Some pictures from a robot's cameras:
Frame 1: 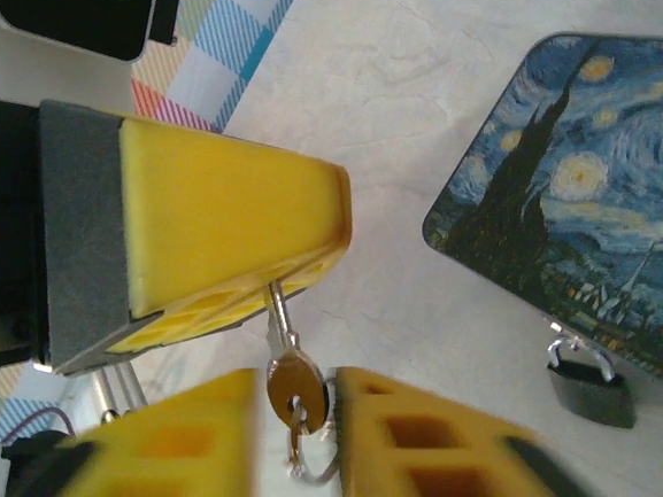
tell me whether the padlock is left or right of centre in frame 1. right
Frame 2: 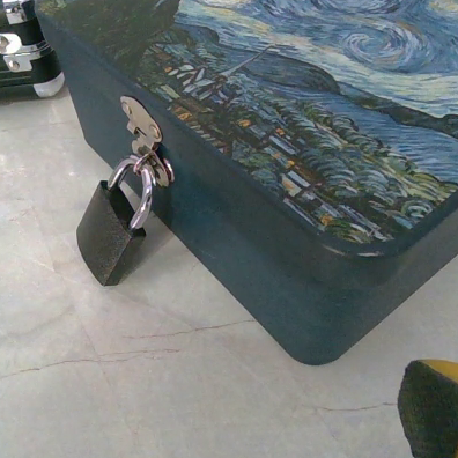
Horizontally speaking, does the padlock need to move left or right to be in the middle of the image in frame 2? right
